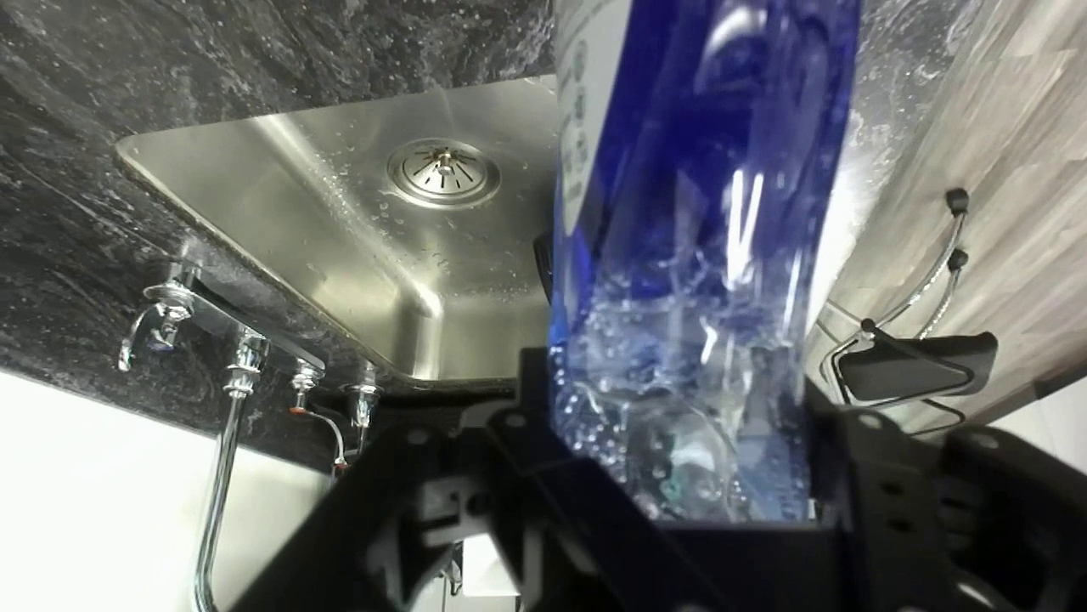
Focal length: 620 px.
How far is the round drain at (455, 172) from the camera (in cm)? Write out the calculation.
True size ≈ 10.9 cm
Edge pixels: (389, 172), (498, 172)
Size in pixels = 498 - 389 = 109 px
Depth = focal length · true size / size in pixels = 620 · 10.9 / 109 = 62.0 cm
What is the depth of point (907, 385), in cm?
183.7
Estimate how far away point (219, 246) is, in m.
0.489
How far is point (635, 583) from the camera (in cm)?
7.4
